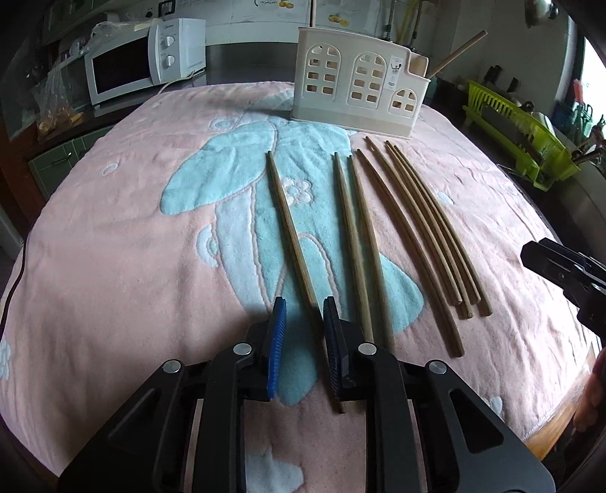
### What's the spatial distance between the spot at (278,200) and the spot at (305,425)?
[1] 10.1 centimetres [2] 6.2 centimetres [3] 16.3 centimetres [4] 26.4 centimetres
3

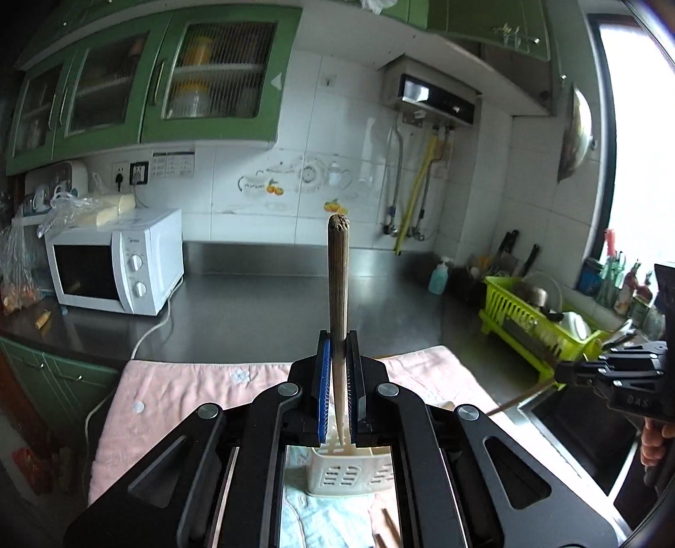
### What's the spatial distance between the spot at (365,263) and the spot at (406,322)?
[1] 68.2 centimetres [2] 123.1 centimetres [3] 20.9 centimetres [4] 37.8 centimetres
4

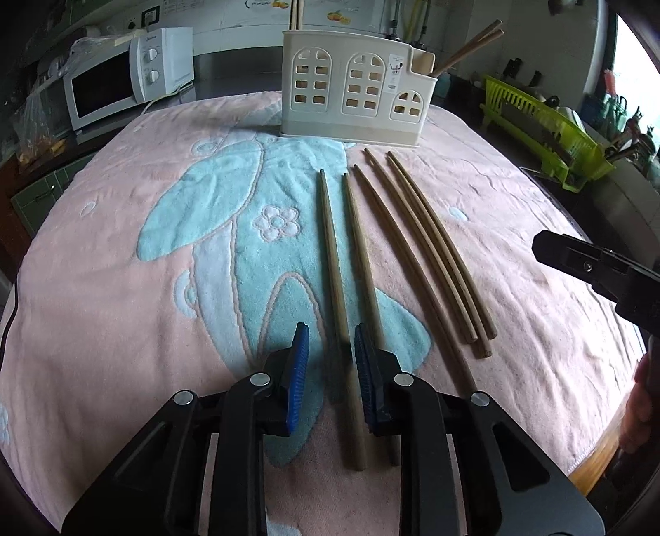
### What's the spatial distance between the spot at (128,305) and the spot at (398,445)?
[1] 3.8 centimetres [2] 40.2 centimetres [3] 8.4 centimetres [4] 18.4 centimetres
4

